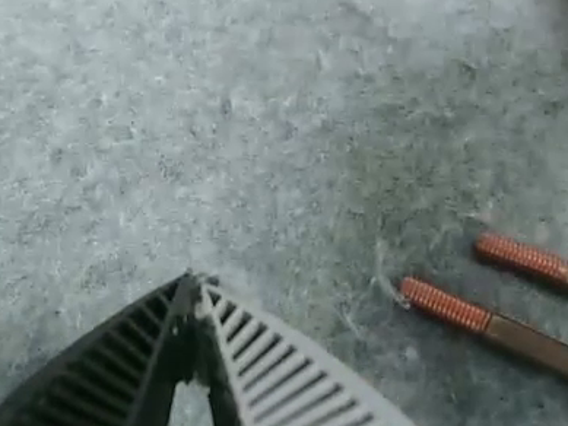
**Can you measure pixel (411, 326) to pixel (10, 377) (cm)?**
About 12.5 centimetres

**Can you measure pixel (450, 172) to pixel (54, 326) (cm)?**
About 14.6 centimetres

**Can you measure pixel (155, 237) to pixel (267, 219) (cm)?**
About 4.0 centimetres

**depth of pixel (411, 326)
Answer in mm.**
About 207 millimetres

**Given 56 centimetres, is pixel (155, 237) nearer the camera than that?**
Yep

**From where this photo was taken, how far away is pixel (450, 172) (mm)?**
About 240 millimetres

